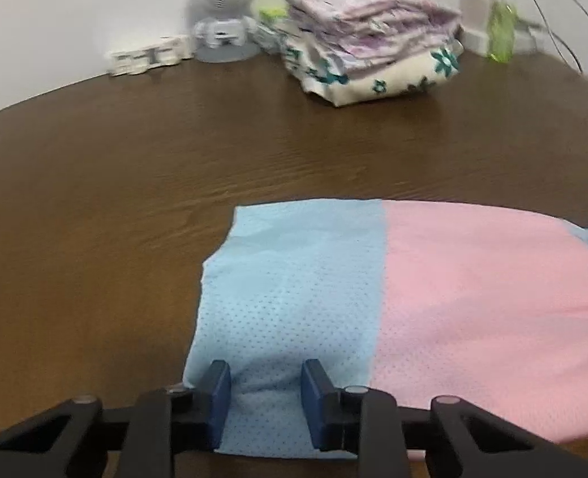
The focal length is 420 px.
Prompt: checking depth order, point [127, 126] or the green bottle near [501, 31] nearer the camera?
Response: Point [127, 126] is closer.

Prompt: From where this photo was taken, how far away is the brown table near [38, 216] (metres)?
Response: Looks like 0.262 m.

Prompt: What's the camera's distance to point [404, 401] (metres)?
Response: Estimated at 0.154 m.

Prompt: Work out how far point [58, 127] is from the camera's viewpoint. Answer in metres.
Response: 0.369 m from the camera.

